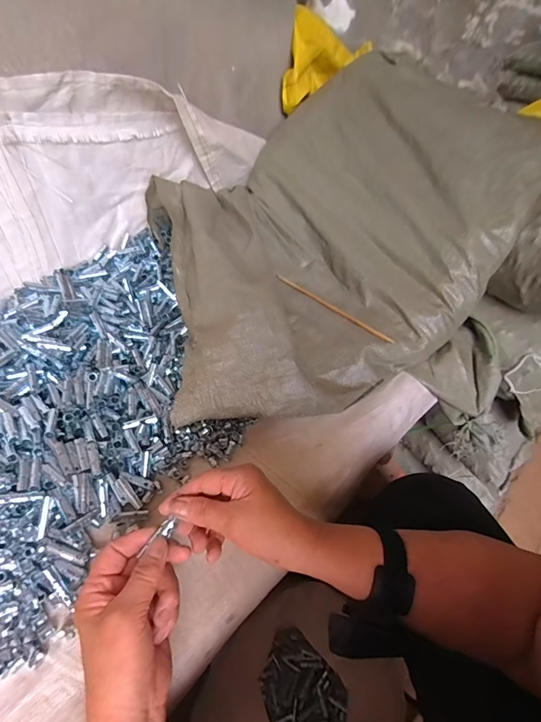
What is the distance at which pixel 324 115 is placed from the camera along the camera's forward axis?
673 mm

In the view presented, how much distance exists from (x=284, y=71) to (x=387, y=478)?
768 millimetres

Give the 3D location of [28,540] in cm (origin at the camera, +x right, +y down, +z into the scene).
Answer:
(-24.7, 18.4, 39.0)

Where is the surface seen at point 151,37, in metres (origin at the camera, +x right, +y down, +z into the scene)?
(-0.165, -0.448, 0.527)

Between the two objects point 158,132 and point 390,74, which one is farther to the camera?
point 390,74

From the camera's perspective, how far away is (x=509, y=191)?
0.553 meters

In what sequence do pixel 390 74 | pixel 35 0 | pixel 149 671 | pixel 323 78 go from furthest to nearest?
pixel 323 78, pixel 390 74, pixel 35 0, pixel 149 671

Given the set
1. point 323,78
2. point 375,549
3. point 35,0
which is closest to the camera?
point 375,549

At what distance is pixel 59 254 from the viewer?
595mm

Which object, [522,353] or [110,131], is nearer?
[110,131]

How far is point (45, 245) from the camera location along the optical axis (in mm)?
571

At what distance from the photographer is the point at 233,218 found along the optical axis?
65.0cm

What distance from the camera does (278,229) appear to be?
67.6 cm

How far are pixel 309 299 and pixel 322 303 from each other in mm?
22

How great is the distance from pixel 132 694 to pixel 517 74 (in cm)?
259.8

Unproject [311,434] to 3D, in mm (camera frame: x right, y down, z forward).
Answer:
(56, 100, 516)

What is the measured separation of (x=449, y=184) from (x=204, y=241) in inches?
14.88

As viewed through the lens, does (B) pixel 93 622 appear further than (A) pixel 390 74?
No

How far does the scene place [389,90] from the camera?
0.657m

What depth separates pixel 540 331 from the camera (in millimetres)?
706

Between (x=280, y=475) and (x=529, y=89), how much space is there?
90.20 inches

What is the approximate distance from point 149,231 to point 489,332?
2.028ft

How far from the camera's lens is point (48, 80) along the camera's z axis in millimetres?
452
